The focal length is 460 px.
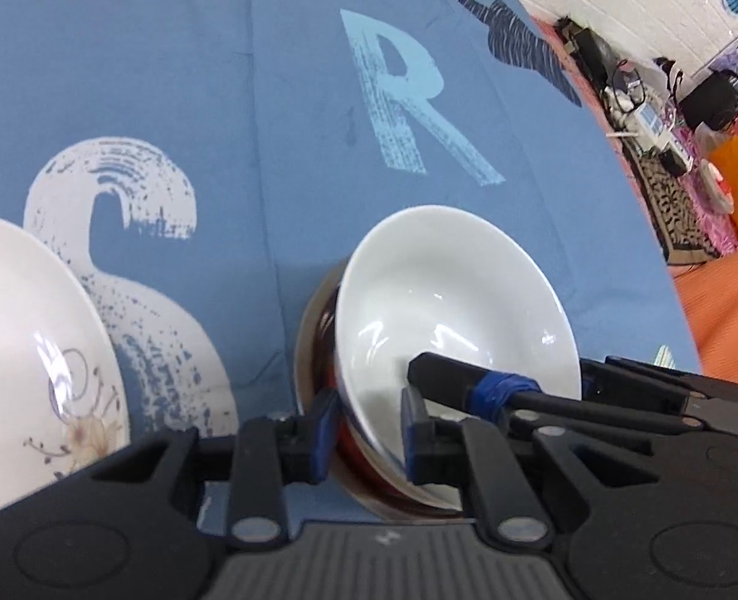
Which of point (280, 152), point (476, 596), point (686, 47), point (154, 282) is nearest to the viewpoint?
point (476, 596)

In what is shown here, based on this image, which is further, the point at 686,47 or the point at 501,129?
the point at 686,47

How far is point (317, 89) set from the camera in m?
0.318

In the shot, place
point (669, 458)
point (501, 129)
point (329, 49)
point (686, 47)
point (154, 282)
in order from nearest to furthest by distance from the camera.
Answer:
1. point (669, 458)
2. point (154, 282)
3. point (329, 49)
4. point (501, 129)
5. point (686, 47)

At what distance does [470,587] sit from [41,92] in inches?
13.10

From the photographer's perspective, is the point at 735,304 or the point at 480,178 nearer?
the point at 480,178

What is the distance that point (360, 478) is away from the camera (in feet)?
0.487

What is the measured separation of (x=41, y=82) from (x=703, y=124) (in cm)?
150.5

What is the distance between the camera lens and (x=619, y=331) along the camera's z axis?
14.23 inches

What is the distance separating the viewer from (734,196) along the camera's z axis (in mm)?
902

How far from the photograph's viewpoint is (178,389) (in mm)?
201

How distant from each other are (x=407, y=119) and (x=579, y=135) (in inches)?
10.28

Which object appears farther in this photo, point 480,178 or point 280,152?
point 480,178

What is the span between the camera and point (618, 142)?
0.722 metres

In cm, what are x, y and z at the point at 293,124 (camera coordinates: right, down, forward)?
(-5.3, -11.9, 29.3)

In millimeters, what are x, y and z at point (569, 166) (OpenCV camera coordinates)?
(210, -140, 433)

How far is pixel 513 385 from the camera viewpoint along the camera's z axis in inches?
5.73

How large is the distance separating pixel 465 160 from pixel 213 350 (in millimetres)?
251

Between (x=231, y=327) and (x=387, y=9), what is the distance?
0.387m

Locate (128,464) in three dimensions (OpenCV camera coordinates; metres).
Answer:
(-0.049, 0.034, 0.080)

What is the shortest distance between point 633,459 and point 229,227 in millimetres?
225

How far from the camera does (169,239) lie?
0.743 feet

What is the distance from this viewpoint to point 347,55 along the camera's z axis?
351 millimetres
